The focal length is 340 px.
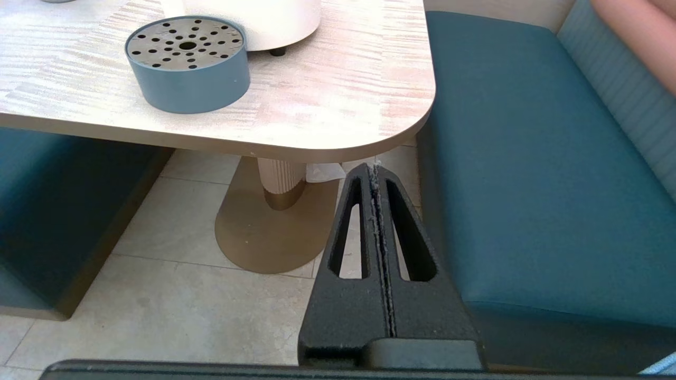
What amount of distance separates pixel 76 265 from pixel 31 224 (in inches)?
8.30

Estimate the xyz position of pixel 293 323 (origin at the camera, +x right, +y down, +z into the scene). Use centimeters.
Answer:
(-12.8, 37.1, 95.8)

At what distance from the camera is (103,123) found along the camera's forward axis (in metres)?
0.34

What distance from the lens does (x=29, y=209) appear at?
2.356ft

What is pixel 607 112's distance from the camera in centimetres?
96.7

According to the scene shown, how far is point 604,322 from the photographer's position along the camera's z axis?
0.58m

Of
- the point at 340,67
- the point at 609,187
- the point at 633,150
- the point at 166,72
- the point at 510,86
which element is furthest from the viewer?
the point at 510,86

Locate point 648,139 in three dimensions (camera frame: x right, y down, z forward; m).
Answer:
(0.801, -0.137, 0.868)

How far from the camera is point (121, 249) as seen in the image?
1065 millimetres

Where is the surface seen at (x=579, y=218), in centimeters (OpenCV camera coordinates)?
(49.4, 5.5, 69.2)

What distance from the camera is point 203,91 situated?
34.7 centimetres

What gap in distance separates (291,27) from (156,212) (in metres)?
0.97

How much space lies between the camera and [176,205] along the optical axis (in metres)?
1.19

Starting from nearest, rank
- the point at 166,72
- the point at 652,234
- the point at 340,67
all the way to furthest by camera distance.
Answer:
the point at 166,72 < the point at 340,67 < the point at 652,234

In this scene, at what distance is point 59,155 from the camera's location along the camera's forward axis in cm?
77.3

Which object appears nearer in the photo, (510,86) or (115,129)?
(115,129)

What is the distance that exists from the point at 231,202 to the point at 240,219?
0.274 feet

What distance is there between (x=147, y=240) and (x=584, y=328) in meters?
1.17

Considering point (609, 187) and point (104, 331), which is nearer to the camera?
point (609, 187)

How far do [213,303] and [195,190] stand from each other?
17.35 inches

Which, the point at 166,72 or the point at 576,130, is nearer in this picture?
the point at 166,72

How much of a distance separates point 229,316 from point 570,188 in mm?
924

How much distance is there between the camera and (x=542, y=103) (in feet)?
3.14
